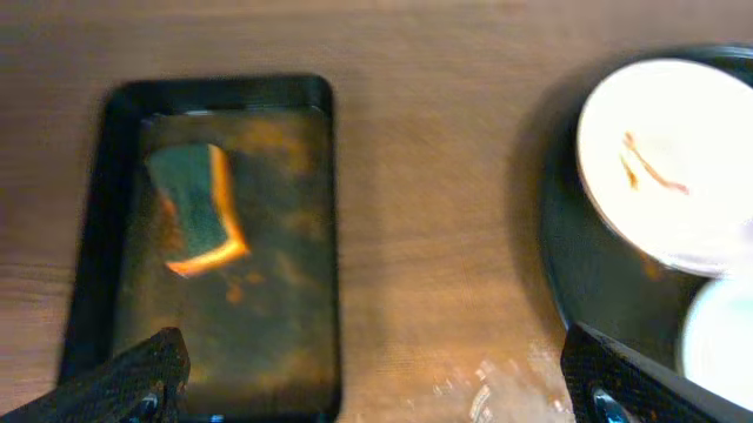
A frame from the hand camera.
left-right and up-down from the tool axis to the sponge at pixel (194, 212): 13.9 cm left and 5.5 cm down
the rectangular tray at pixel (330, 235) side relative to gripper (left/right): left
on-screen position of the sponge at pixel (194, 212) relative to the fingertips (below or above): above
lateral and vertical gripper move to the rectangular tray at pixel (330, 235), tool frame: 3.9 cm left and 8.3 cm down
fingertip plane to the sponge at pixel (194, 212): 18.8 cm
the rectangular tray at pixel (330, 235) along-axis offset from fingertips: 20.2 cm
